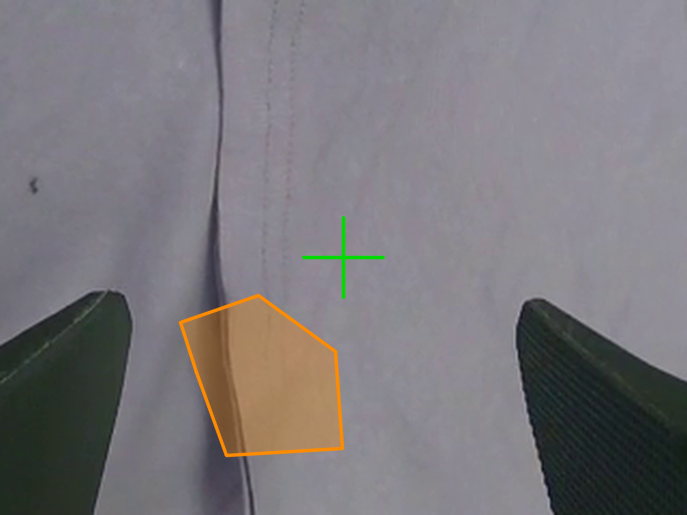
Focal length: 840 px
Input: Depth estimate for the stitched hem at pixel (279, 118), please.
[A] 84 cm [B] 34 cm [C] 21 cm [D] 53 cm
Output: [C]
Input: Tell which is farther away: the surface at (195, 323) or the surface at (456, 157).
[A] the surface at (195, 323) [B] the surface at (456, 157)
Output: [B]
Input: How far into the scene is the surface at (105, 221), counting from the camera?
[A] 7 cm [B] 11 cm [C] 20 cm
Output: [C]
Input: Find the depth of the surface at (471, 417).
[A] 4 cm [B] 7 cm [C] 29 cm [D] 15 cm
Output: [C]
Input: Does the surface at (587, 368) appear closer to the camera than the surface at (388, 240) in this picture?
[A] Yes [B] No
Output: [A]
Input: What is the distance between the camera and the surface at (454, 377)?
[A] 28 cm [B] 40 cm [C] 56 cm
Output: [A]
